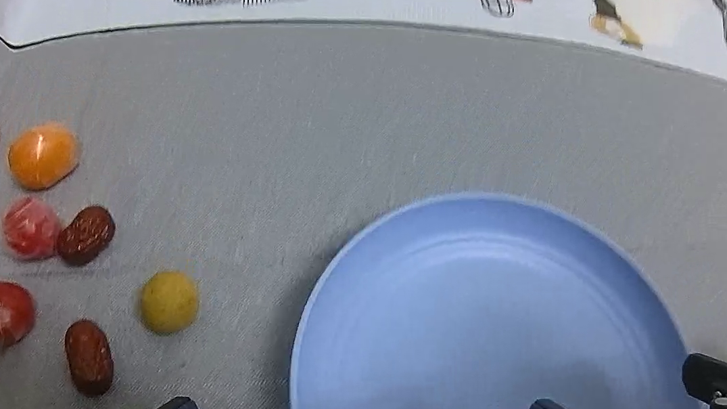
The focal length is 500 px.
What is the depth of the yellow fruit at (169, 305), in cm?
21.8
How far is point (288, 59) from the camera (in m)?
0.315
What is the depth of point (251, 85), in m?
0.297
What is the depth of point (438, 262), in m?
0.244
